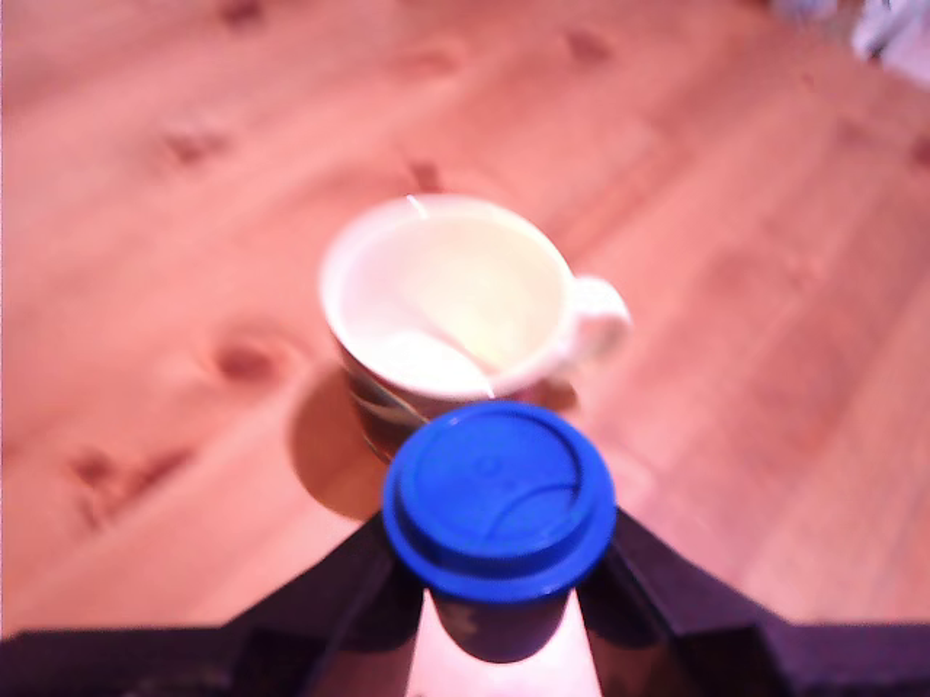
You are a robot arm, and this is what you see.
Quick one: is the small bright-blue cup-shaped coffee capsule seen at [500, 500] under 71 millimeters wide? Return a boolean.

True

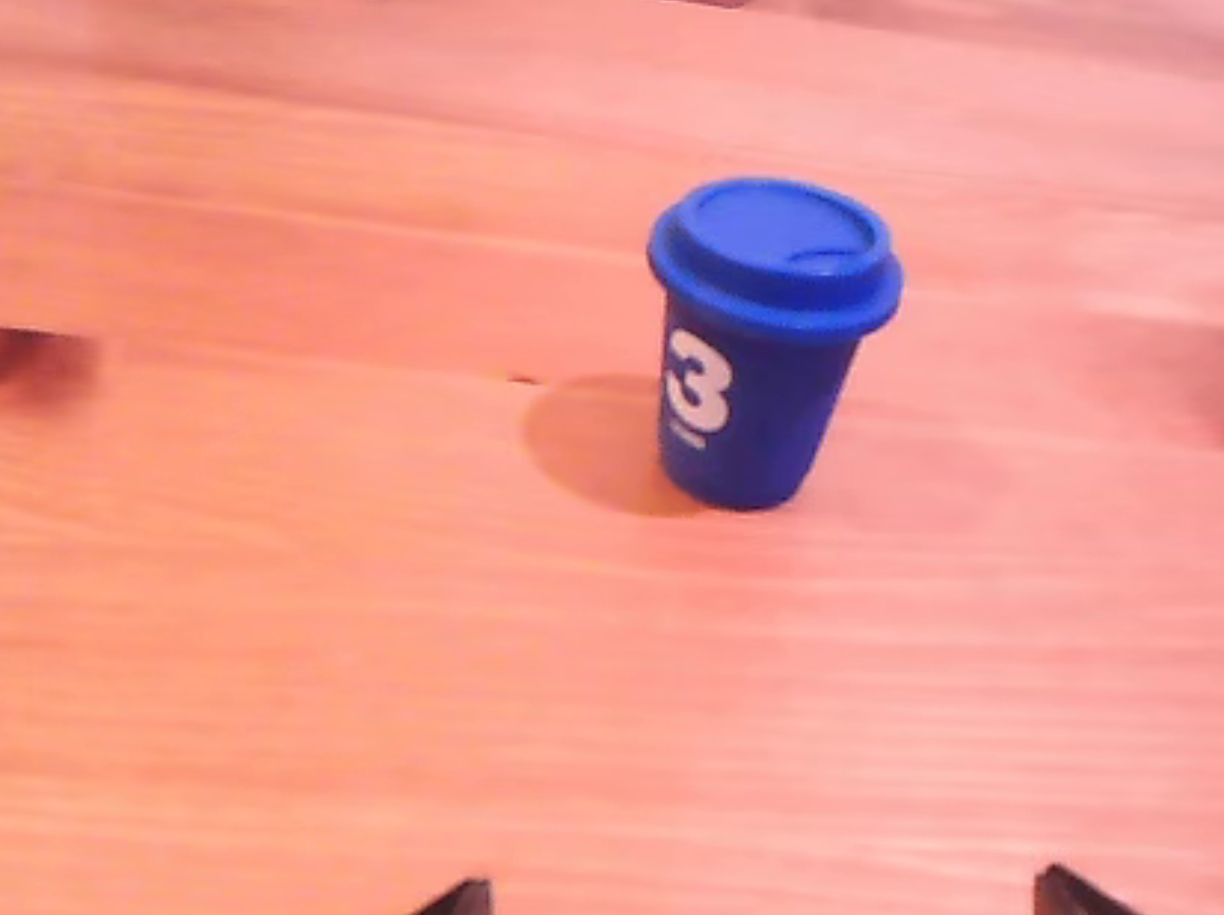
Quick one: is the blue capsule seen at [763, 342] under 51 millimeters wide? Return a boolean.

True

